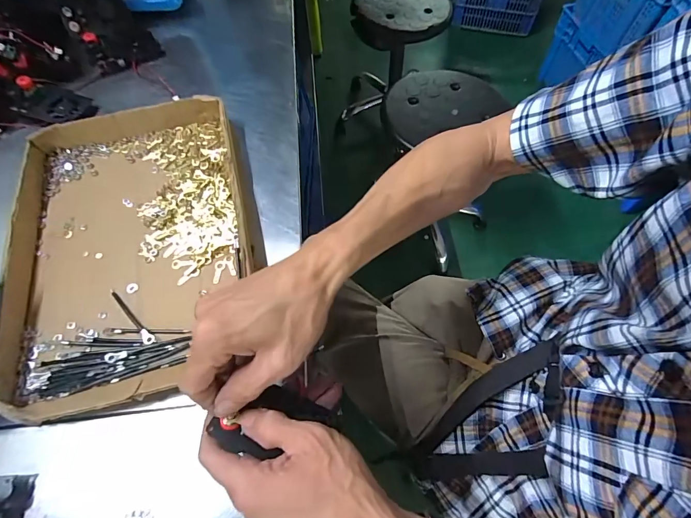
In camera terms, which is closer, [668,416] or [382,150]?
[668,416]

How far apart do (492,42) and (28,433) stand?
2.124m

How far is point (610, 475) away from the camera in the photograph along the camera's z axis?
0.241m

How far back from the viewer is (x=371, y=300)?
53.4cm

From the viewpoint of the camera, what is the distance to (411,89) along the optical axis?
90.9 cm

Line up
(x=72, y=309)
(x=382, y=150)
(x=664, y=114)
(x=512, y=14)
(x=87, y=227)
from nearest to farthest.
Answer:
1. (x=664, y=114)
2. (x=72, y=309)
3. (x=87, y=227)
4. (x=382, y=150)
5. (x=512, y=14)

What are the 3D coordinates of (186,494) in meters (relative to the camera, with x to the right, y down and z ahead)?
(-0.124, 0.185, 0.303)

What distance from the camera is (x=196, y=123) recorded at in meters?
0.478

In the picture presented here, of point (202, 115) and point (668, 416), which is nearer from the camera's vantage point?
point (668, 416)

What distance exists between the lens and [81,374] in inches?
13.38

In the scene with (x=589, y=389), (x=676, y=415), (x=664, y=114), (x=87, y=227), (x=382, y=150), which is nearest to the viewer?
(x=676, y=415)

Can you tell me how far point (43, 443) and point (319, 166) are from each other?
1242mm

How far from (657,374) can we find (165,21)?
2.485ft

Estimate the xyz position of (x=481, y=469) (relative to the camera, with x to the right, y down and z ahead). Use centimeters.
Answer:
(14.9, 22.9, 40.0)

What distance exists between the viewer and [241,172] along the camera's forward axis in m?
0.414

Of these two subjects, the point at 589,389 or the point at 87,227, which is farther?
the point at 87,227

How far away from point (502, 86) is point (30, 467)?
1.886 metres

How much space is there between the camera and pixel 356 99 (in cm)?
148.6

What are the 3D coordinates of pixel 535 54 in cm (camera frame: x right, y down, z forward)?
(88.5, -95.2, 164.5)

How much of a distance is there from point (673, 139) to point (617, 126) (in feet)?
0.155

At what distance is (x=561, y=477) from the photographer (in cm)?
28.8

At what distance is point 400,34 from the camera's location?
1.107m

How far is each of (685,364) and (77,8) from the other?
0.815m
